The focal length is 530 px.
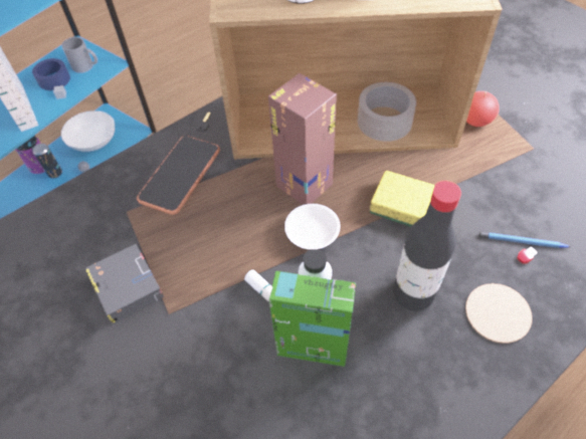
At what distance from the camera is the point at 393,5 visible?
2.354ft

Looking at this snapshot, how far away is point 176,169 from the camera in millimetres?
900

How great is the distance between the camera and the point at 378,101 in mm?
962

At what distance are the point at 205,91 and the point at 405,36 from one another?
1.441 metres

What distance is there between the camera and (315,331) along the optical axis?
626mm

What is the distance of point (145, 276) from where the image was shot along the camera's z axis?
75.8 cm

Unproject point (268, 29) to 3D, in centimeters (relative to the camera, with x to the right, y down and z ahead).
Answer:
(-4.0, -31.5, 89.3)

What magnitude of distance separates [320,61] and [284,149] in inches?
9.78

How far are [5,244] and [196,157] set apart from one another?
325 mm

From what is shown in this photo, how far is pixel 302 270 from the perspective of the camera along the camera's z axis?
27.33 inches

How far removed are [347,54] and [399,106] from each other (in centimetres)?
13.1

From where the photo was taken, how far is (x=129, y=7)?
2.592 metres

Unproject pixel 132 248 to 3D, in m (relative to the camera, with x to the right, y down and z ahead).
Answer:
(-0.235, 0.043, 0.787)

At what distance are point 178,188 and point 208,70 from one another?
1553 mm

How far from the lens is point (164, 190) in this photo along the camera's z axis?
2.869ft

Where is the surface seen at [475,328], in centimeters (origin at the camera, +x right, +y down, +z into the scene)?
(25.0, 15.0, 72.1)

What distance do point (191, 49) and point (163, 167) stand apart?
1645 millimetres

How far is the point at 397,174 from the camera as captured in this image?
2.801 feet
